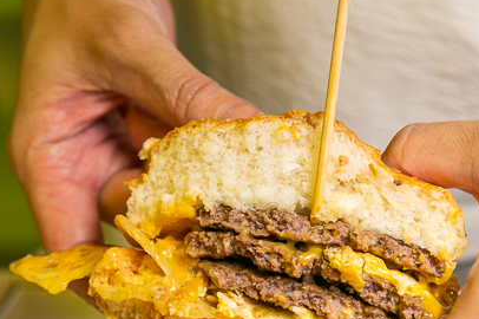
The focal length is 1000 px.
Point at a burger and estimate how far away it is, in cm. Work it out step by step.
Location: (274, 245)
Opposite edges: (17, 264), (454, 264)
Apparent size = 454 - 17 = 437 px
Real size ≈ 13.7 cm
Depth = focal length × real size / apparent size = 1000 × 13.7 / 437 = 31.4 cm
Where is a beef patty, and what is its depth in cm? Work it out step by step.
Location: (314, 267)
Opposite edges: (189, 233), (447, 308)
Apparent size = √((447 - 189)² + (308 - 233)²) = 269 px
Real size ≈ 8.4 cm
Depth = focal length × real size / apparent size = 1000 × 8.4 / 269 = 31.2 cm
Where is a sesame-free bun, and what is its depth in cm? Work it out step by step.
Location: (289, 180)
Opposite edges: (142, 158), (458, 209)
Apparent size = √((458 - 142)² + (209 - 158)²) = 320 px
Real size ≈ 9.9 cm
Depth = focal length × real size / apparent size = 1000 × 9.9 / 320 = 30.9 cm
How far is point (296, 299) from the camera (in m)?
0.311
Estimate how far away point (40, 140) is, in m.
0.388
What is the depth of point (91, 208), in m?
0.397
